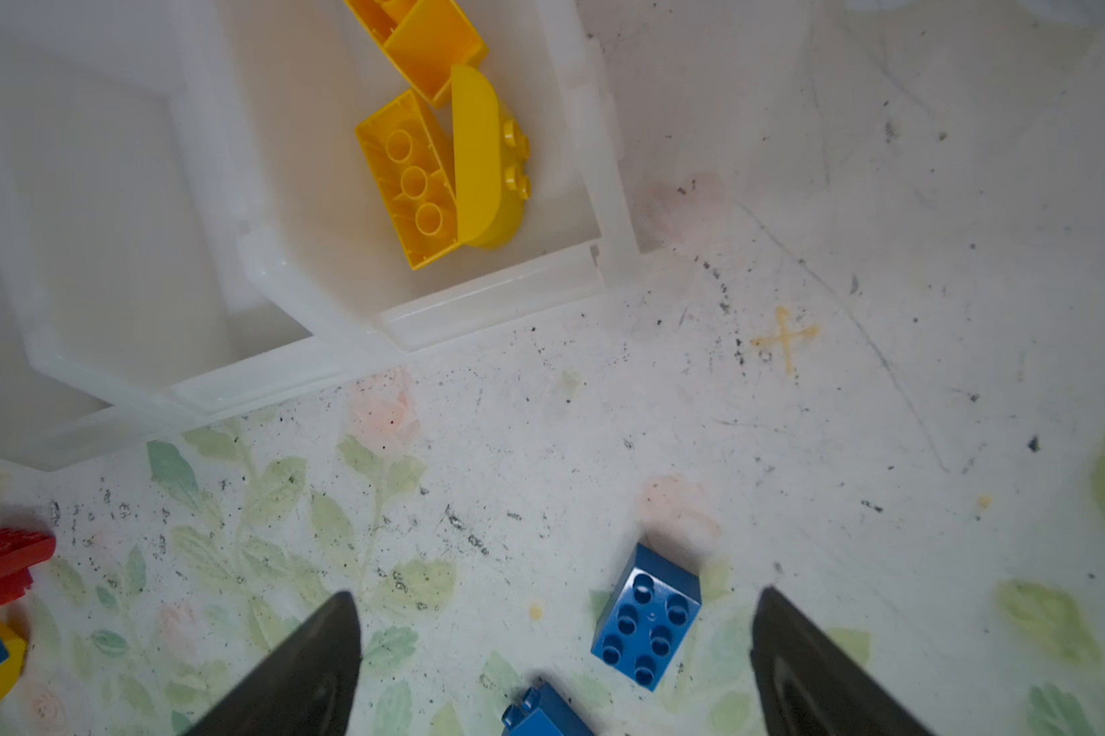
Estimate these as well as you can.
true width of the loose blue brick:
3.5 cm
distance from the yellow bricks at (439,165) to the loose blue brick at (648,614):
20.7 cm
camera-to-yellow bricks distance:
19.9 cm
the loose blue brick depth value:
19.7 cm
